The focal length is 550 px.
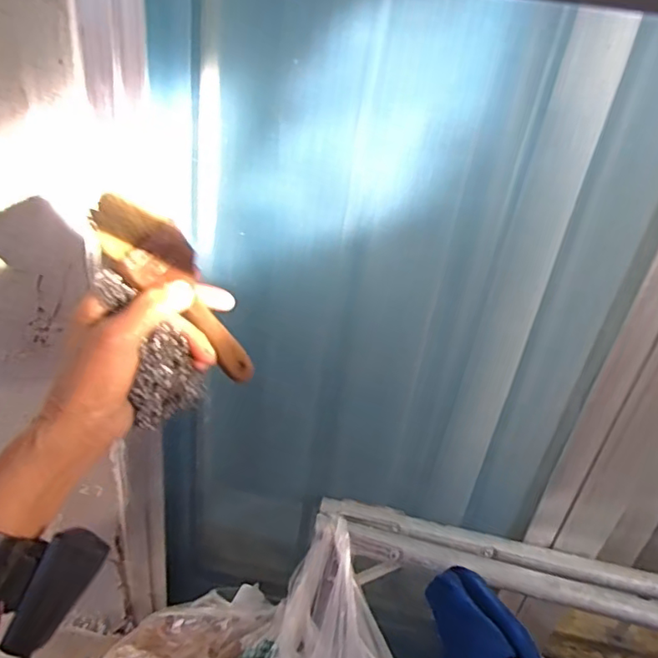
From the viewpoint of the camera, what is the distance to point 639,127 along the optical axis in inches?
26.70

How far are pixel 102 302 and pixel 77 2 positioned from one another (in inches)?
8.66

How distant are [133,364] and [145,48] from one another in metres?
0.24

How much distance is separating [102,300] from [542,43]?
1.729 feet

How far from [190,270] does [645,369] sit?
378mm

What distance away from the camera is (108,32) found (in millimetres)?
398

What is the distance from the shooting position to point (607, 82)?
2.002 feet

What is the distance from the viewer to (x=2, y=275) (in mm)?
502

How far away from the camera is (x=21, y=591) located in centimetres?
32.2

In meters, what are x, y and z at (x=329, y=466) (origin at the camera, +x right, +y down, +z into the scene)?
(0.001, 0.247, 0.989)

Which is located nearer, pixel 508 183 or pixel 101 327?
pixel 101 327

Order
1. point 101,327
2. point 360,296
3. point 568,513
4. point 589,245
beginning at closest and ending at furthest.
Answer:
point 101,327, point 568,513, point 589,245, point 360,296

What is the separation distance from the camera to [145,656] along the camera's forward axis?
2.181 ft

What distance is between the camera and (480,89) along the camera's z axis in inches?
25.49

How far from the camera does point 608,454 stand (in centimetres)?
50.9

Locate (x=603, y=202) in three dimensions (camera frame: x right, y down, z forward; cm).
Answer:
(36.6, -16.9, 73.5)

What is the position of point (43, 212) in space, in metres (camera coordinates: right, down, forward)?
(-0.241, -0.098, 0.464)

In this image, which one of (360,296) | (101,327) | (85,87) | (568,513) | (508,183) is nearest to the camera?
(101,327)

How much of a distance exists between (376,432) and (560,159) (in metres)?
0.54

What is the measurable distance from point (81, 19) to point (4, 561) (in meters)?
0.36

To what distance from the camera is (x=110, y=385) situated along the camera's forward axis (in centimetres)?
33.4

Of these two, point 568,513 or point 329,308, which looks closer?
point 568,513
